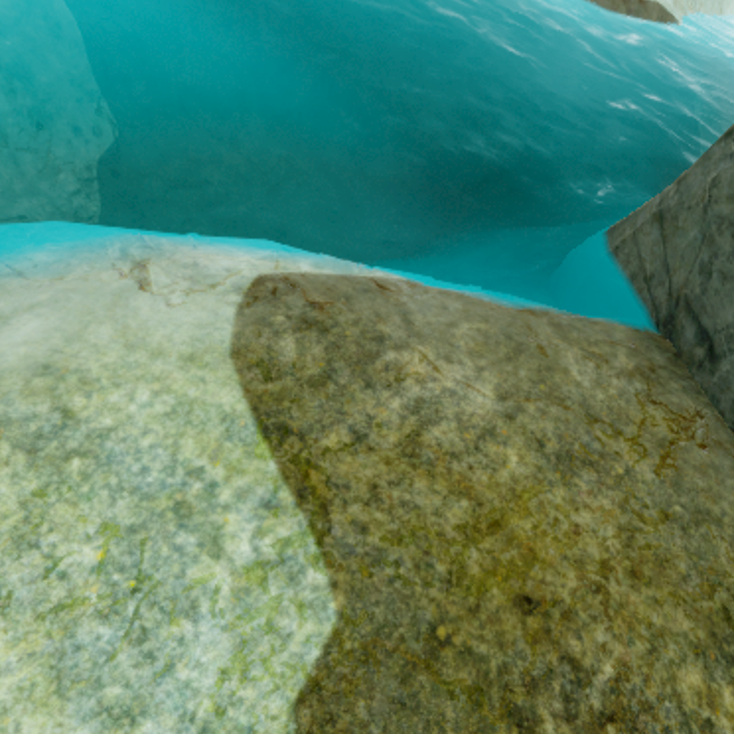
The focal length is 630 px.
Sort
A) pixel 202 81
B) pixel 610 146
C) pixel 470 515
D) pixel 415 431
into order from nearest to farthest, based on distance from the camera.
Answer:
pixel 470 515 → pixel 415 431 → pixel 202 81 → pixel 610 146

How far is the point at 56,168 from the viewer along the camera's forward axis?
13.5 meters

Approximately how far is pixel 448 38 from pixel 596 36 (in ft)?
15.5

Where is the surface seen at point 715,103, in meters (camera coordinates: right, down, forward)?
(13.51, -10.16, 21.88)

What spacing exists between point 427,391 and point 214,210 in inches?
417

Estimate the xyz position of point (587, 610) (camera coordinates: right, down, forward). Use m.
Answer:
(1.76, 1.88, 5.18)

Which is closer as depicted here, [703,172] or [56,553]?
[56,553]

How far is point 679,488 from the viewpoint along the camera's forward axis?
6141mm

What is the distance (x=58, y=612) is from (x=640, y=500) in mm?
4690

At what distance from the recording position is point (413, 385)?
6.10 metres

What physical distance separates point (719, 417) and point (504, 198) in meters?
10.8

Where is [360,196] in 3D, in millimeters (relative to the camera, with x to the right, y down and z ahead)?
(-156, -4563, 16332)

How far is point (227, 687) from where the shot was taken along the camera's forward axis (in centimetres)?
435

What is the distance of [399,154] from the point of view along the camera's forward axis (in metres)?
16.2

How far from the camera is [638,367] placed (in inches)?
279

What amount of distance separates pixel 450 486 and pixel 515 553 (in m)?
0.74

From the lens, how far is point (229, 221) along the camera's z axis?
15.2m

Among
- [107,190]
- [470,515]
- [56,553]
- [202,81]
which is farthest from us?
[202,81]

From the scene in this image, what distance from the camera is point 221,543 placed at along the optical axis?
4845mm

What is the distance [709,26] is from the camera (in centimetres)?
2046

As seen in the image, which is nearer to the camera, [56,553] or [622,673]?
[56,553]

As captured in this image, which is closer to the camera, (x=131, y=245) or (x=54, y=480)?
(x=54, y=480)

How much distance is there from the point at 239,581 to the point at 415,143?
13888 millimetres
